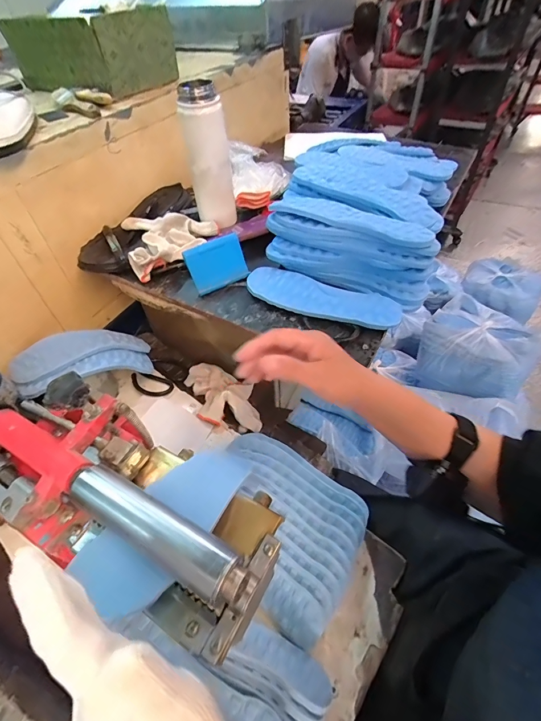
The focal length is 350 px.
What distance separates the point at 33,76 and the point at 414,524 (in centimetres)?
114.5

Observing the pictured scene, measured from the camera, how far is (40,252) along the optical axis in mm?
593

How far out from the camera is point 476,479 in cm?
34.7

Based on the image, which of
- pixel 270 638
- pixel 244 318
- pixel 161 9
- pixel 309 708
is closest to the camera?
pixel 309 708

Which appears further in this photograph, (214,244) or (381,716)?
(214,244)

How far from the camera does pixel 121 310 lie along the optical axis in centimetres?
77.8

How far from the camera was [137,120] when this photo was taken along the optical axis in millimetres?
671

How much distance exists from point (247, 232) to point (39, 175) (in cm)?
34.1

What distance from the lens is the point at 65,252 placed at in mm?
630

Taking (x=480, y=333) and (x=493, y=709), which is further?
(x=480, y=333)

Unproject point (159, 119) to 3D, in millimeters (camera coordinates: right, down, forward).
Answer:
(-225, -489, 708)

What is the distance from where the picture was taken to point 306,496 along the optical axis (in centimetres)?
50.4

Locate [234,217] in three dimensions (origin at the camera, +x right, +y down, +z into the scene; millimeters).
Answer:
(-73, -290, 705)

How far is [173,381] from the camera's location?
27.45 inches

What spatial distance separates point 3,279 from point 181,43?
89.1cm

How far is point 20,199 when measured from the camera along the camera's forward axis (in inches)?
21.32

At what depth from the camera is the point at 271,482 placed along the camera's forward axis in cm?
51.5

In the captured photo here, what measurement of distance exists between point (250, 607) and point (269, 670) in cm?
15.5

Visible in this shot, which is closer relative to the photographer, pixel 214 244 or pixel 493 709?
pixel 493 709

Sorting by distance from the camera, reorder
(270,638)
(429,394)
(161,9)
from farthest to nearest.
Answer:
1. (429,394)
2. (161,9)
3. (270,638)

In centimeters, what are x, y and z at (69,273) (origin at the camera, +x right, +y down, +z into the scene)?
(-37.6, -16.3, 65.1)

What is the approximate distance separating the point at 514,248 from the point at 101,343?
2.431 meters

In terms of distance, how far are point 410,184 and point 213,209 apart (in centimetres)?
38.9
